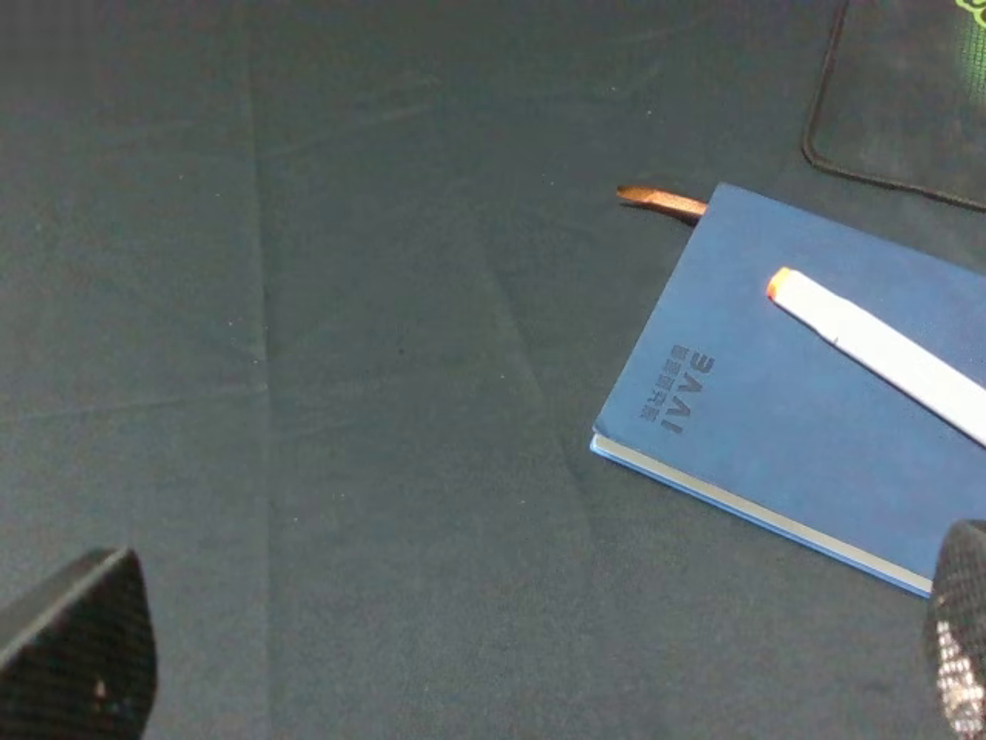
Q: How should I move, left or right, to get my gripper in line with the notebook? Return JSON.
A: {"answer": "right"}
